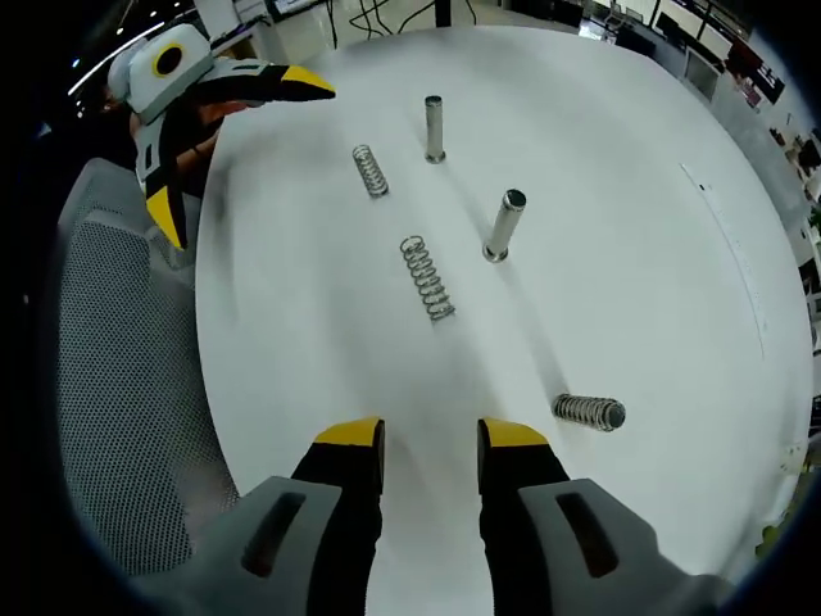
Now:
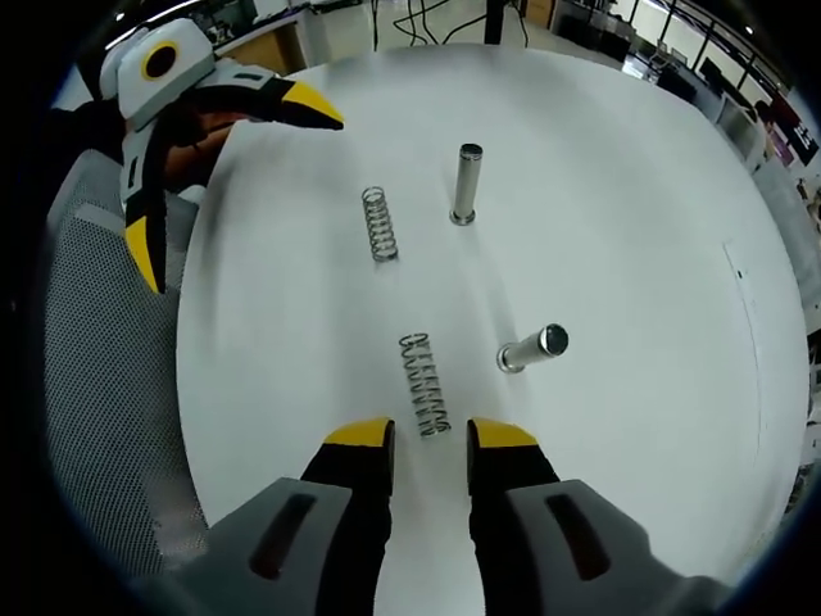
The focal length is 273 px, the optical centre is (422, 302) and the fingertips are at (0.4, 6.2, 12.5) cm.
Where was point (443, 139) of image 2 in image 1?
[410, 104]
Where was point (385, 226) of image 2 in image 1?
[375, 171]
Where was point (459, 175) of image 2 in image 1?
[427, 122]
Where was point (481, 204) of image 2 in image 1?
[449, 147]
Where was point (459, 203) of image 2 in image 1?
[430, 143]
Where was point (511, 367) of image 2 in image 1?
[496, 257]
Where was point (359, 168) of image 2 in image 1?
[345, 137]
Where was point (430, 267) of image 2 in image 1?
[415, 196]
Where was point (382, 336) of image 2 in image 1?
[383, 262]
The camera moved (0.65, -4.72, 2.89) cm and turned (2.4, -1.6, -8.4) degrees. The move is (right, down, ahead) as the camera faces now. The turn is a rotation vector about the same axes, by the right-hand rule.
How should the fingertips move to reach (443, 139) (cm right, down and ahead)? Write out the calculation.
In image 1: (410, 104)
Lens distortion: too large to triangulate
Depth by eye ≈ 19.8 cm
Right of the camera ≈ 1.8 cm
Down from the camera ≈ -13.6 cm
From the fingertips = (right, down, depth) - fingertips = (1.8, -13.6, 19.8) - (0.4, 6.2, 12.5) = (1.4, -19.8, 7.3) cm
If I closed now, would that point be between the fingertips? no
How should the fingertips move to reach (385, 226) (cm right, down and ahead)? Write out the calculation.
In image 1: (375, 171)
Lens distortion: too large to triangulate
Depth by eye ≈ 16.2 cm
Right of the camera ≈ -2.2 cm
Down from the camera ≈ -4.7 cm
From the fingertips = (right, down, depth) - fingertips = (-2.2, -4.7, 16.2) - (0.4, 6.2, 12.5) = (-2.6, -10.9, 3.7) cm
If I closed now, would that point be between the fingertips? no
